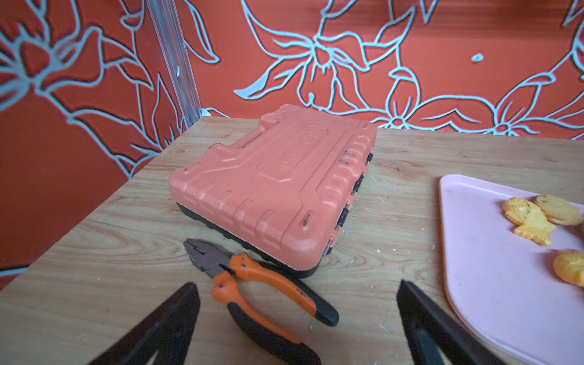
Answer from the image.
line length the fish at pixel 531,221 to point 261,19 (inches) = 20.1
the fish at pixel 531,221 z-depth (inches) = 9.4
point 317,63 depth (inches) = 17.2
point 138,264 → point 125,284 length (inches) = 0.8
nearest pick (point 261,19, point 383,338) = point 383,338
